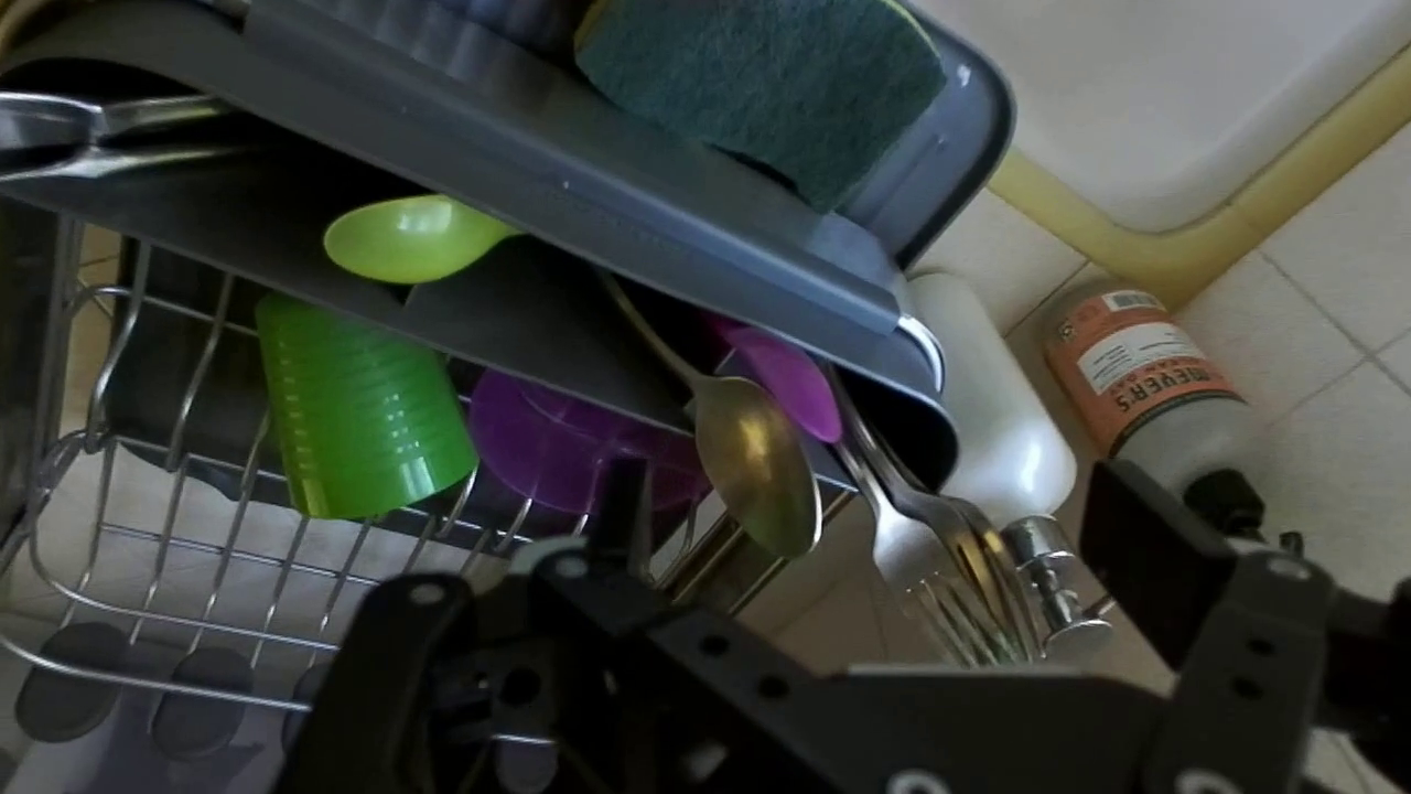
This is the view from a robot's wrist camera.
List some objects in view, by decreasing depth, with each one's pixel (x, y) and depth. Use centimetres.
1. white sink: [1154, 113]; 43.2 cm
2. purple bowl: [552, 449]; 40.0 cm
3. soap bottle: [1146, 395]; 38.3 cm
4. white bottle: [1014, 462]; 34.1 cm
5. metal dish rack: [128, 303]; 33.9 cm
6. green plastic cup: [368, 421]; 30.9 cm
7. metal fork: [909, 557]; 30.5 cm
8. green sponge: [815, 93]; 28.8 cm
9. metal spoon: [747, 448]; 25.4 cm
10. purple plastic spoon: [796, 382]; 22.0 cm
11. gray utensil holder: [416, 92]; 21.7 cm
12. lime green spoon: [424, 238]; 21.5 cm

